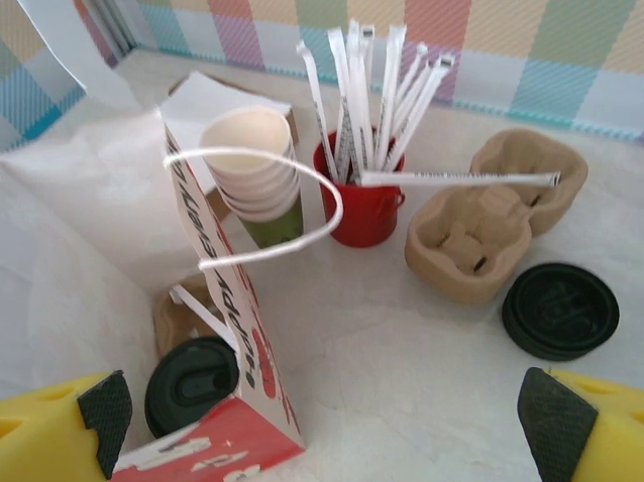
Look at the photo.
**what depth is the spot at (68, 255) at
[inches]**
roughly 12.1 inches

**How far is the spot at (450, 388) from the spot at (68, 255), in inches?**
roughly 14.5 inches

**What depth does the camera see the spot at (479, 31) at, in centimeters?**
roughly 53.5 centimeters

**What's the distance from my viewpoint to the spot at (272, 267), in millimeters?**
roughly 495 millimeters

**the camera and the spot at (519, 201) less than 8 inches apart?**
nope

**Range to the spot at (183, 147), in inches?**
roughly 21.3 inches

